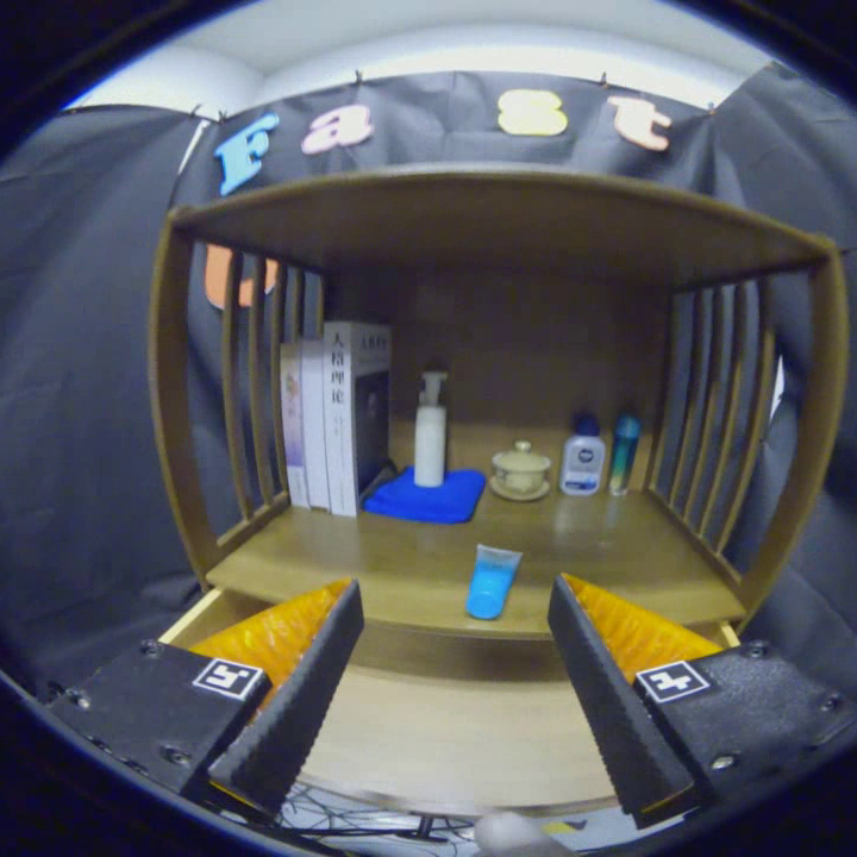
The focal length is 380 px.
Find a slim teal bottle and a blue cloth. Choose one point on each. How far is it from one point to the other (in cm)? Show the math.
Slim teal bottle: at (626, 430), depth ≈ 52.6 cm
Blue cloth: at (440, 504), depth ≈ 48.7 cm
Gap across the image ≈ 28.8 cm
Depth gap = 52.6 − 48.7 = 3.9 cm
Straight-line distance = √(gap across the image² + depth gap²) = √(28.8² + 3.9²) = 29.1 cm
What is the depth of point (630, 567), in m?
0.360
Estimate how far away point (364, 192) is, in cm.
21.4
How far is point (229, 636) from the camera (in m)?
0.085
